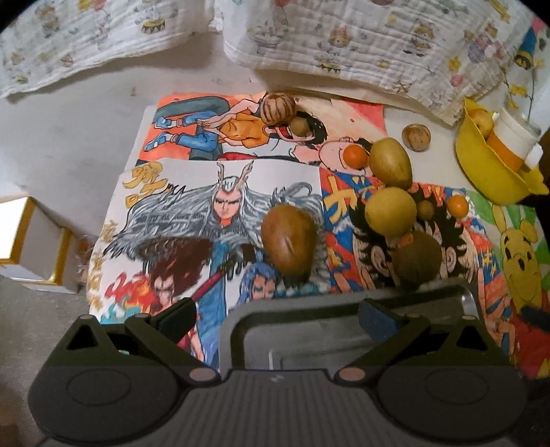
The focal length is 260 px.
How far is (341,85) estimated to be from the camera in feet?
1.11

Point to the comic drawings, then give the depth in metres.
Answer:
(193, 206), 0.275 metres

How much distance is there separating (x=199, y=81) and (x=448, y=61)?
40.1 centimetres

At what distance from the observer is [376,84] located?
1.050 ft

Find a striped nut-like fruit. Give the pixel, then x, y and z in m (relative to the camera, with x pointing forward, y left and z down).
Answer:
(277, 108), at (0.319, 0.001, -0.178)

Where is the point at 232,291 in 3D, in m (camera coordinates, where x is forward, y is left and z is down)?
(0.236, 0.043, 0.050)

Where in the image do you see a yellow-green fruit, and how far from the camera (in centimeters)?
(390, 211), 25.4 centimeters

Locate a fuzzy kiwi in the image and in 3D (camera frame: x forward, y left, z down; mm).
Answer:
(416, 256), at (232, -141, 19)

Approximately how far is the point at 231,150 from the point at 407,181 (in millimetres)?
238

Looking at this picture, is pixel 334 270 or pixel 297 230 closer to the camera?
pixel 297 230

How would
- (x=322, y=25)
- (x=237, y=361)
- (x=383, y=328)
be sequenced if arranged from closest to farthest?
1. (x=383, y=328)
2. (x=237, y=361)
3. (x=322, y=25)

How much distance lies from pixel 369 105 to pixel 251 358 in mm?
419

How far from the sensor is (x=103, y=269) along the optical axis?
0.713ft

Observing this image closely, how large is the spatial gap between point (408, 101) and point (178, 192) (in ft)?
1.32

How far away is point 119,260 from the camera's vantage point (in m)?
0.23

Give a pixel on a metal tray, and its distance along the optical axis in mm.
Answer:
(344, 303), 236 mm

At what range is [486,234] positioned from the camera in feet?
0.96

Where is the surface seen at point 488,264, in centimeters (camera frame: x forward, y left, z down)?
(27.3, -30.4, 3.7)

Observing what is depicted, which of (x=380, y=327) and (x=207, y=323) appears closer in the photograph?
(x=380, y=327)

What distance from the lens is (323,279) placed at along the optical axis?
257mm

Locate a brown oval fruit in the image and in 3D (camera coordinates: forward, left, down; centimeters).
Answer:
(289,237), at (22.5, -1.0, 0.0)

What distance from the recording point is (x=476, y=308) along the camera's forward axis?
0.24m

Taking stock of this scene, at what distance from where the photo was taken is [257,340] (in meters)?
0.22
